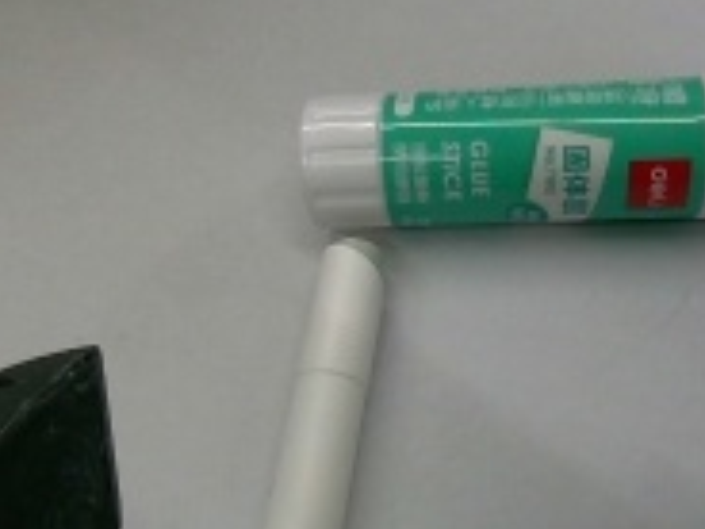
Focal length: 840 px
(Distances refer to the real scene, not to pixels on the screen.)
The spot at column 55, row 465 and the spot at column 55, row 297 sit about 10 centimeters from each other.
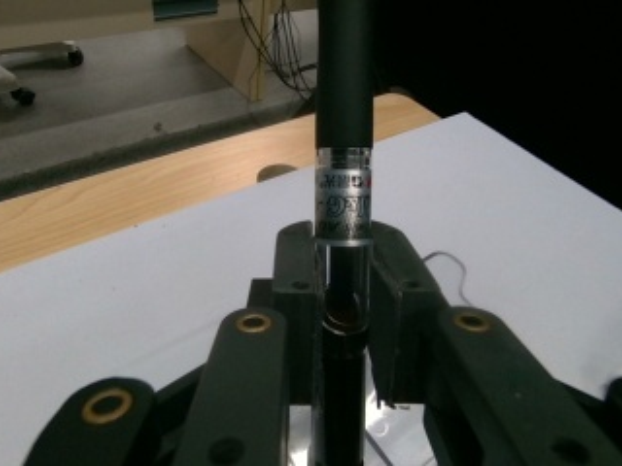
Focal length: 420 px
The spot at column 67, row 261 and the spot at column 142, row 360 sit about 10 centimeters from each other.
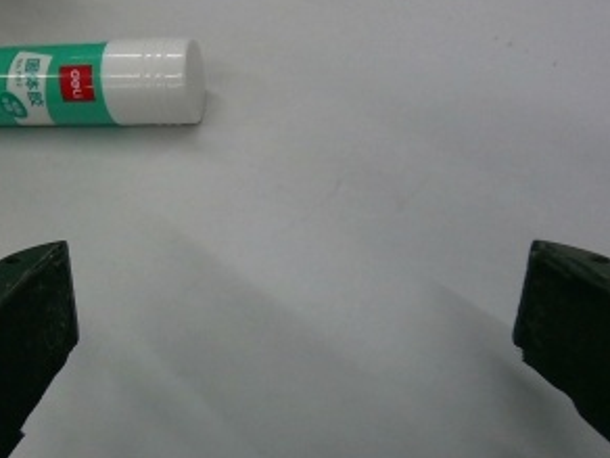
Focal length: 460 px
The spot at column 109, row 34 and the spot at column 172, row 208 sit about 9 centimeters from each other.
